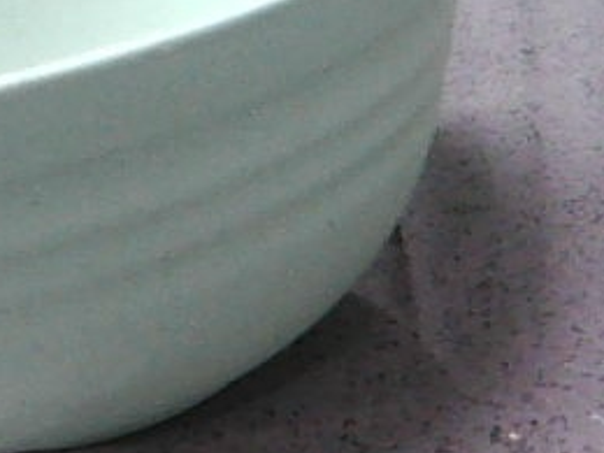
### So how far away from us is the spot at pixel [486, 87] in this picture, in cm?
approx. 38.8 cm

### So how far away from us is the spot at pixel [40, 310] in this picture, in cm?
approx. 17.8 cm

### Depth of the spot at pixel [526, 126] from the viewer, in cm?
approx. 35.4 cm

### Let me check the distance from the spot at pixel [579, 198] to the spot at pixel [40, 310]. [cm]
approx. 17.3 cm

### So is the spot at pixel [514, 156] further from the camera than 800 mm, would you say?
nope

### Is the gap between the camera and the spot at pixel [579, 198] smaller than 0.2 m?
nope

